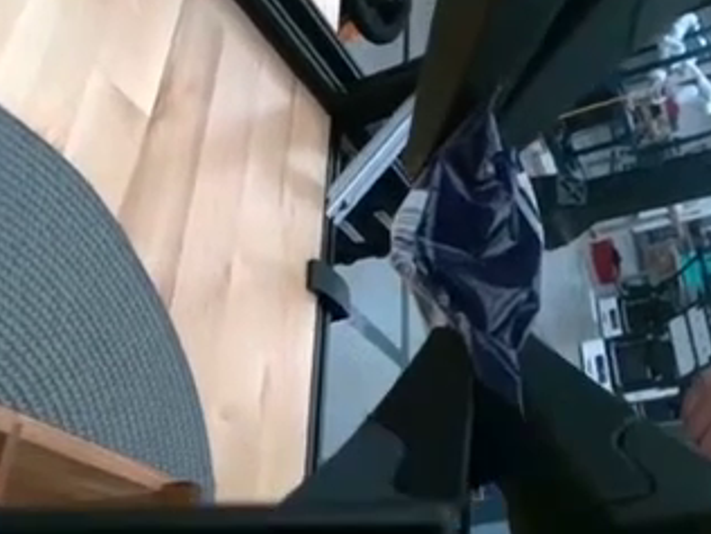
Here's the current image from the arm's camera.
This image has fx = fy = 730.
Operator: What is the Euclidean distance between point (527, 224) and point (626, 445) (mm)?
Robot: 41 mm
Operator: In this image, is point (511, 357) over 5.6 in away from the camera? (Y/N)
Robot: N
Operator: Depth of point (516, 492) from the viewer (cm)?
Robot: 8.5 cm
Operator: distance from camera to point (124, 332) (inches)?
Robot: 15.3 in
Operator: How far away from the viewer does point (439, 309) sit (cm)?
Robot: 10.4 cm
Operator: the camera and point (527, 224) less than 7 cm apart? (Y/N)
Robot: N
